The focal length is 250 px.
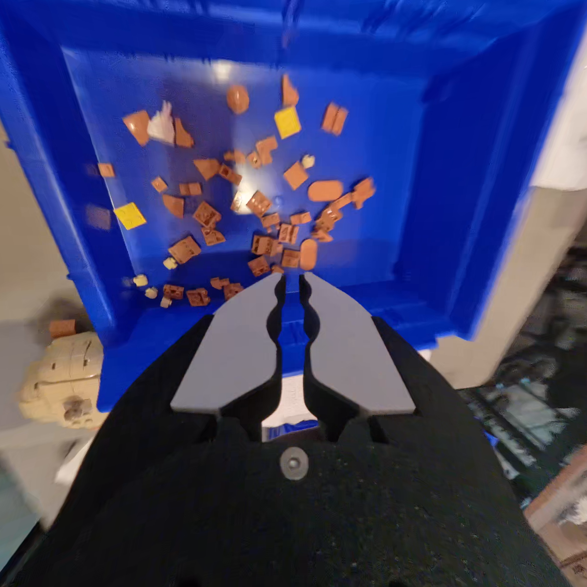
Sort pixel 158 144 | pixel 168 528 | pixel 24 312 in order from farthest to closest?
1. pixel 24 312
2. pixel 158 144
3. pixel 168 528

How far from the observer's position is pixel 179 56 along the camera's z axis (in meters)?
0.159

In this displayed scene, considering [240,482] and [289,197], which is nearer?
[240,482]

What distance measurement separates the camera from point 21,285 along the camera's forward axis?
200mm

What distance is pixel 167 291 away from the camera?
8.47 inches

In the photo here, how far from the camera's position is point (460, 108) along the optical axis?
7.25 inches

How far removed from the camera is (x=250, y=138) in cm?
19.1

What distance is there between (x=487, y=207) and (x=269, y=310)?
7.23 inches

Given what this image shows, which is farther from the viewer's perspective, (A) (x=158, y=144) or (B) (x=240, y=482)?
(A) (x=158, y=144)

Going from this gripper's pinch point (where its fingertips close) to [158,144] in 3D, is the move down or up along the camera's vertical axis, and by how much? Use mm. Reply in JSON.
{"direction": "up", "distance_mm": 99}

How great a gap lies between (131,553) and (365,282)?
0.868 ft

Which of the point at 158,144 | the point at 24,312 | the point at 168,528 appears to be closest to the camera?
the point at 168,528

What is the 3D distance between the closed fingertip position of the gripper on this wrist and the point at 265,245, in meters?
0.090

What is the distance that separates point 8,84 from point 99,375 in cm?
17.7

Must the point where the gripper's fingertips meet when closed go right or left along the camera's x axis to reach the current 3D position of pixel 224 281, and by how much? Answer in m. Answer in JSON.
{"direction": "left", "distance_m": 0.063}

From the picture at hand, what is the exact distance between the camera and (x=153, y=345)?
192mm

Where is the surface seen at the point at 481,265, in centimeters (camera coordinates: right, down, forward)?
(14.3, -2.2, 18.7)

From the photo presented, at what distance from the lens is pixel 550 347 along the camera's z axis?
1608mm

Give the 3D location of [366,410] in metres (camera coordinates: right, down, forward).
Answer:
(0.019, 0.030, 0.064)

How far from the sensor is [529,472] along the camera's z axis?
1.326 m

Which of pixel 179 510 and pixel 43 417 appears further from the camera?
pixel 43 417

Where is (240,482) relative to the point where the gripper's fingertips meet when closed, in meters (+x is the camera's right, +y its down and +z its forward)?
(-0.010, 0.045, -0.097)

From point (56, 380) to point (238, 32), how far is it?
0.830ft

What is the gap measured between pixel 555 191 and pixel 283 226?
0.332m

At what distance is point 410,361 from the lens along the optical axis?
0.078 m

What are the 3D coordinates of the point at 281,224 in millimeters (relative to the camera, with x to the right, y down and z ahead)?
(-11, -62, 221)

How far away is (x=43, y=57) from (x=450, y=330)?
0.326 meters
